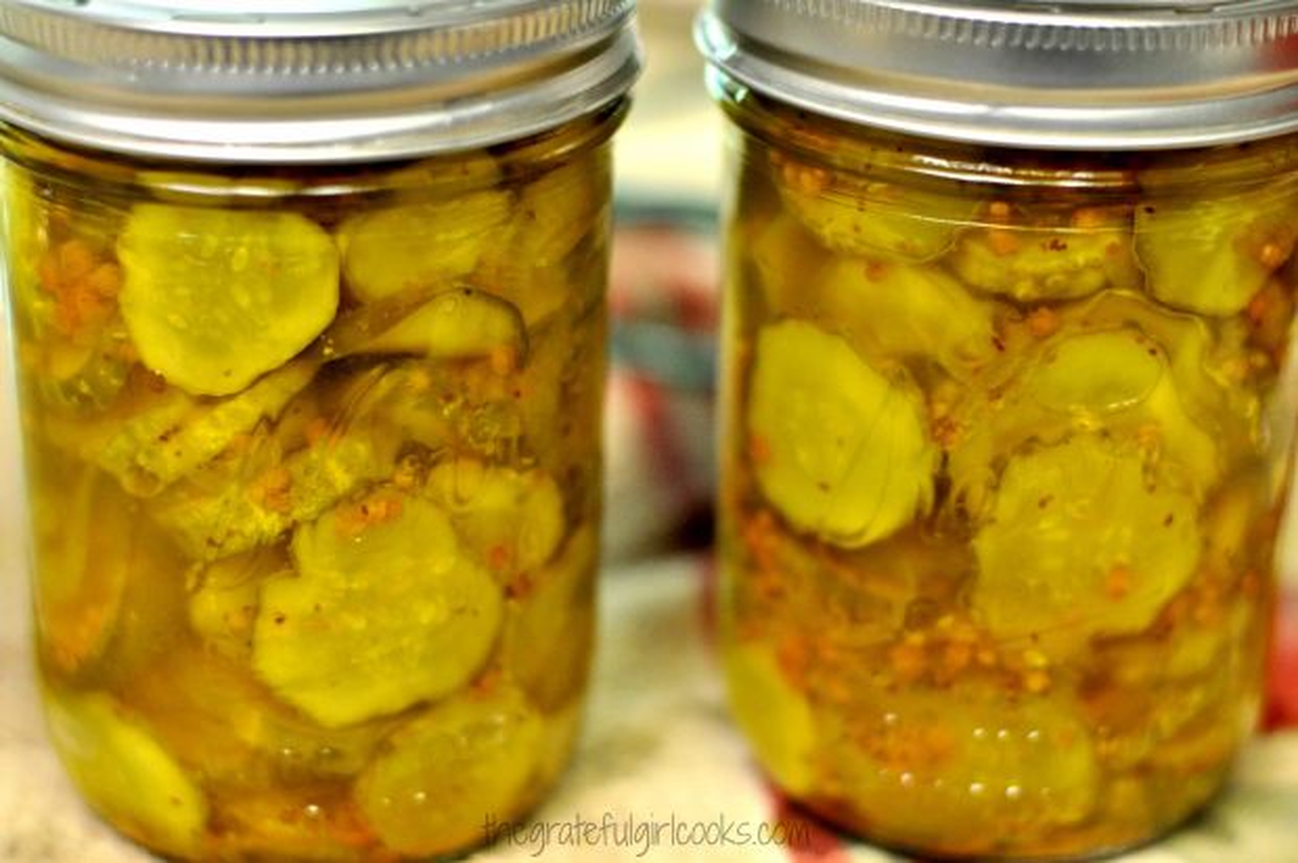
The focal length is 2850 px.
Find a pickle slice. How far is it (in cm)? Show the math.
Position in the image: (964, 767)
Edges: (825, 744), (1100, 773)
Span in the image = √((1100 - 825)² + (773 - 744)²) = 277 px
Physical span ≈ 4.0 cm
Depth = focal length × physical span / span in the image = 2850 × 4.0 / 277 = 41.2 cm
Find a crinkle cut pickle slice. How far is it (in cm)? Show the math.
Position in the image: (375, 612)
Edges: (262, 679), (467, 558)
Span in the image = √((467 - 262)² + (679 - 558)²) = 238 px
Physical span ≈ 3.2 cm
Depth = focal length × physical span / span in the image = 2850 × 3.2 / 238 = 38.3 cm
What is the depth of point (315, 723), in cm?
39.1
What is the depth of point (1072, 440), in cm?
38.6
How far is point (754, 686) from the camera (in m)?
0.430
